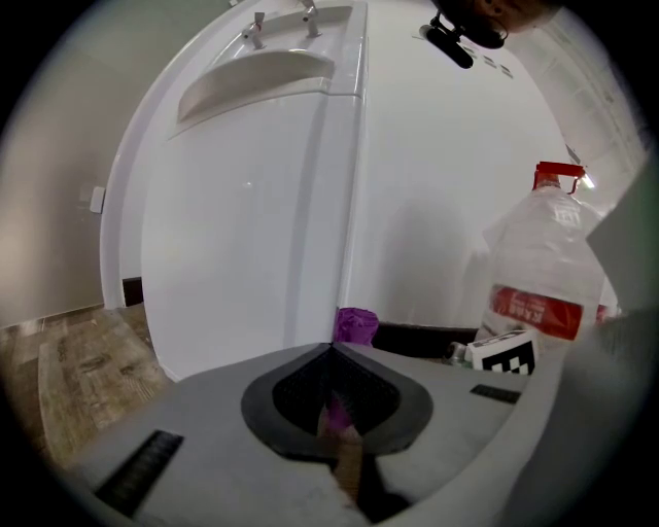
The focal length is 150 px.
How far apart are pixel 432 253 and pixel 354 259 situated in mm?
205

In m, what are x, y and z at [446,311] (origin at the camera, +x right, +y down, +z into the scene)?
(0.320, 0.131, 0.360)

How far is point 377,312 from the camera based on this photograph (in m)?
0.391

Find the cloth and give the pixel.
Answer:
[356, 325]

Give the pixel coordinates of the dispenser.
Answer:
[257,238]

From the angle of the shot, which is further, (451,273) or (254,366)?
(451,273)

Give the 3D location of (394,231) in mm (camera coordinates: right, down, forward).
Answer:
(163, -84, 371)

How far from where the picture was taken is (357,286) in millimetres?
394

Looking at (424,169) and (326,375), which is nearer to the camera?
(326,375)

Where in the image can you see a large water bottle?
(543, 277)

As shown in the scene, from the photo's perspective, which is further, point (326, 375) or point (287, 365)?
point (326, 375)

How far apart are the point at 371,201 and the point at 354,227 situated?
0.274ft

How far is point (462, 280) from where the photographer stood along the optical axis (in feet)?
1.139

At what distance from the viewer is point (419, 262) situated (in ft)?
1.194

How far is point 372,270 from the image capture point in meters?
0.387

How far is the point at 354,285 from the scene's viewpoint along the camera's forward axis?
1.296 feet

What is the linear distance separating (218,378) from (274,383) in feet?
0.091

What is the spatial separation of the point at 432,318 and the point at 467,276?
153mm

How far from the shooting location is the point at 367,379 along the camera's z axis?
6.9 cm

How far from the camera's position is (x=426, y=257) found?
14.17 inches
